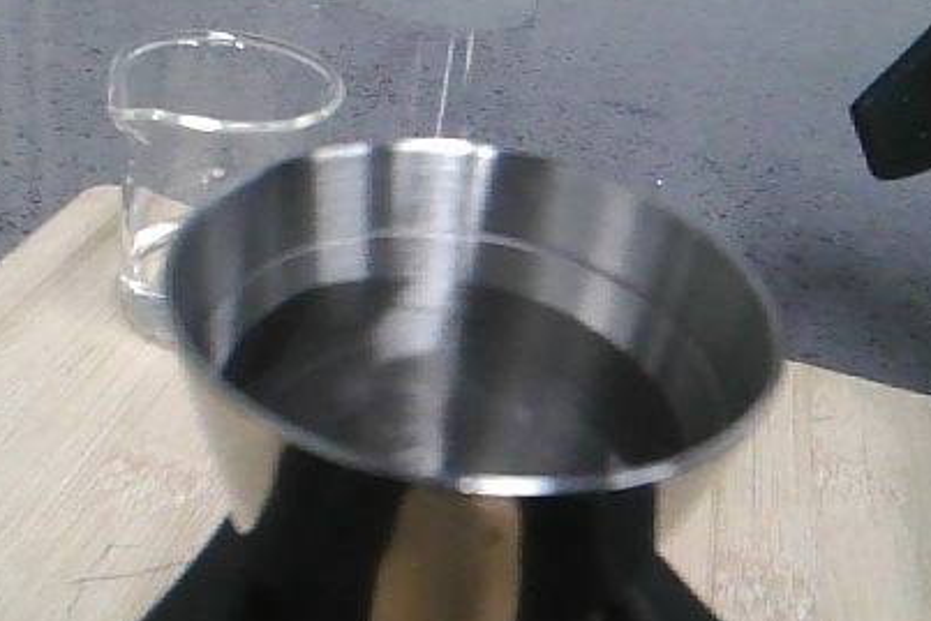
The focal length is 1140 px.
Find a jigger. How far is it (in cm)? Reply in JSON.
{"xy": [467, 356], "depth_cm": 11.6}
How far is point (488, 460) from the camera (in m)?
0.115
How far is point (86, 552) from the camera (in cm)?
20.0
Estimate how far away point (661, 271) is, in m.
0.102
